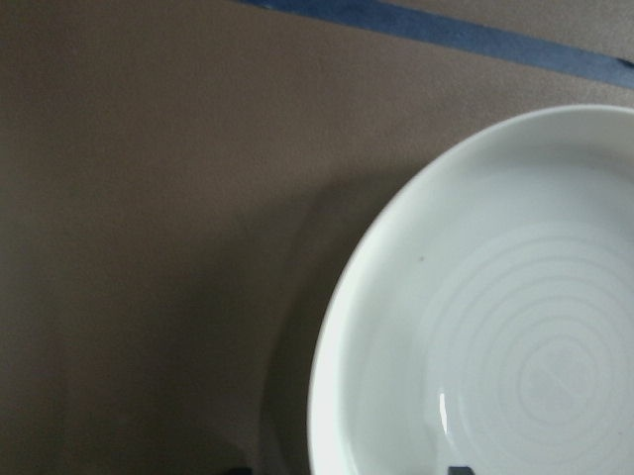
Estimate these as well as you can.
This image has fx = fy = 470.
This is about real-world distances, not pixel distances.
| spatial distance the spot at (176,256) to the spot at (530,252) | 5.1 in |
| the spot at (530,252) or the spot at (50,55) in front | the spot at (50,55) |
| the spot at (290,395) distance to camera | 6.5 in |
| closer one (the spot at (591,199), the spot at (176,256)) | the spot at (176,256) |
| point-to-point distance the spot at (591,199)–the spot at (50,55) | 7.8 in |
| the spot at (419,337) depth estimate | 6.8 in |
